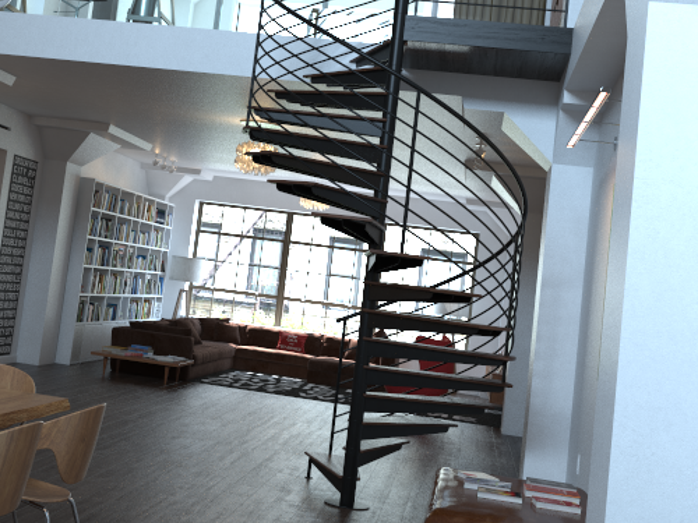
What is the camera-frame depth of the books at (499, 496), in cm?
640.5
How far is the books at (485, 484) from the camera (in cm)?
667.5
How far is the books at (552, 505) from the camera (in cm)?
632.1
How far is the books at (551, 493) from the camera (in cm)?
664.4
